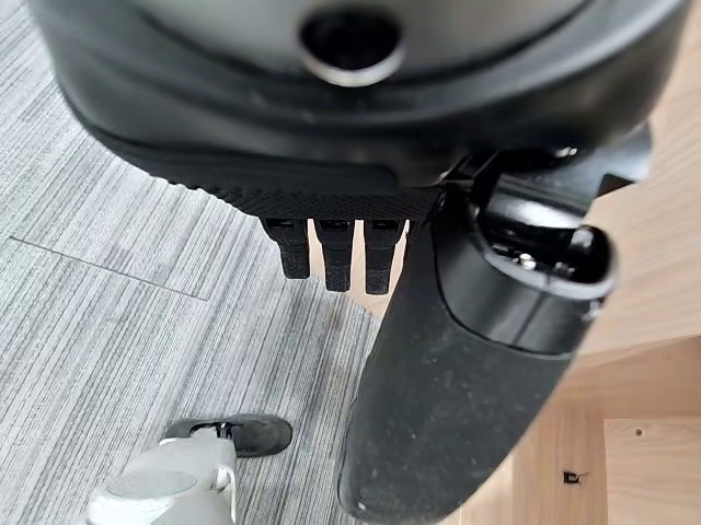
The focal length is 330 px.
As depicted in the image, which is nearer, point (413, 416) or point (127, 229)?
point (413, 416)

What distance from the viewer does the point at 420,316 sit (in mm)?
60

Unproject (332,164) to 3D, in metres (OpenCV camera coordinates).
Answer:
(-0.006, -0.018, 0.055)

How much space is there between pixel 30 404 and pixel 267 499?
1.220 ft

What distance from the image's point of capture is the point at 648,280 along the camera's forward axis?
301 mm

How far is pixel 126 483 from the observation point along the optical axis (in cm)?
27.4

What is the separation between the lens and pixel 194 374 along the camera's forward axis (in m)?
0.542

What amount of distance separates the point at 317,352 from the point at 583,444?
0.524 metres

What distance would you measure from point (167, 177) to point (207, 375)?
566mm

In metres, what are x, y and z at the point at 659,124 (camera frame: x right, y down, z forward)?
(0.187, -0.097, 0.210)

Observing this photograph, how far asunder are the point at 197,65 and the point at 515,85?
0.138ft

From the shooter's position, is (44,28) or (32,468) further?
(32,468)

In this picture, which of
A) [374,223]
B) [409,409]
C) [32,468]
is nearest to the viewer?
[409,409]

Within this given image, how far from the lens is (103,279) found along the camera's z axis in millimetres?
538

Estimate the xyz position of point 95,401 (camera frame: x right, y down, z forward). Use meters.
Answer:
(-0.403, 0.188, 0.491)

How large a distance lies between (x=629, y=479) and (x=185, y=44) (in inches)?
31.99

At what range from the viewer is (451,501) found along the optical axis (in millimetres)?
76

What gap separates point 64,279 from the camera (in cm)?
52.1

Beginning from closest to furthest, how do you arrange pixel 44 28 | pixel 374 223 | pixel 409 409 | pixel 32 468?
pixel 44 28
pixel 409 409
pixel 374 223
pixel 32 468

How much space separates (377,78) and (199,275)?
2.034ft

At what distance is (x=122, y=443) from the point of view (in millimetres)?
487

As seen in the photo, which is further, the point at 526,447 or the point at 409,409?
the point at 526,447

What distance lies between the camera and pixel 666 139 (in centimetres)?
21.5
